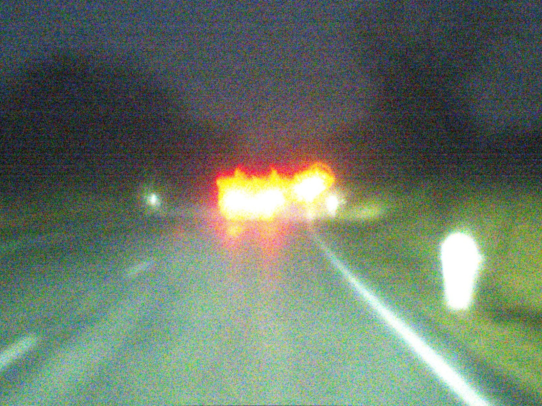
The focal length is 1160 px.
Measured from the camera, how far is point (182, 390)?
866 cm

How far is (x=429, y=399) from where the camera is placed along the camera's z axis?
819cm

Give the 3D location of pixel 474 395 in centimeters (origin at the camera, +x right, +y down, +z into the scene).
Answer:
(148, 139, 848)

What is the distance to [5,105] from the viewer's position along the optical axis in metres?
53.1

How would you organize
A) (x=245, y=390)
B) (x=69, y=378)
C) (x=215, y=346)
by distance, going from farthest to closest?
(x=215, y=346)
(x=69, y=378)
(x=245, y=390)

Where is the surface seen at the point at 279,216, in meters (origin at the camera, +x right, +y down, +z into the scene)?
(0.33, 0.51, 42.99)

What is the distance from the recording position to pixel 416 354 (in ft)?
34.4

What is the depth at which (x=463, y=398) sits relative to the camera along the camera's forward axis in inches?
338

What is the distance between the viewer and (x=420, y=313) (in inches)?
563

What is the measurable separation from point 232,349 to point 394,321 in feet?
10.5

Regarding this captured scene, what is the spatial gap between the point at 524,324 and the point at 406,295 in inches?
143

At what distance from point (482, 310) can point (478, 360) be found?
3721 mm

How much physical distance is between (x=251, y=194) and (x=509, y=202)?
13.7 meters

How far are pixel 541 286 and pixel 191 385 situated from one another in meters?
10.2

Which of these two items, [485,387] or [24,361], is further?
[24,361]

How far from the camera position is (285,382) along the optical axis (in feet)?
29.1

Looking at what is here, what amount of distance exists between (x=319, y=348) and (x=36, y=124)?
4422cm

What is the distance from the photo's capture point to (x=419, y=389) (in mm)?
8796

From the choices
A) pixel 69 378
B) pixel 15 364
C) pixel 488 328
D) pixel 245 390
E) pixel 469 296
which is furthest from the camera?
pixel 469 296

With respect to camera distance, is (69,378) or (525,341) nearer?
(69,378)

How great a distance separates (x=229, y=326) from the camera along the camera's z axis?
12.4 m

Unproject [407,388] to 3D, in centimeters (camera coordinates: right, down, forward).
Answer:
(104, 141, 885)

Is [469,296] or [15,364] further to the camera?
[469,296]
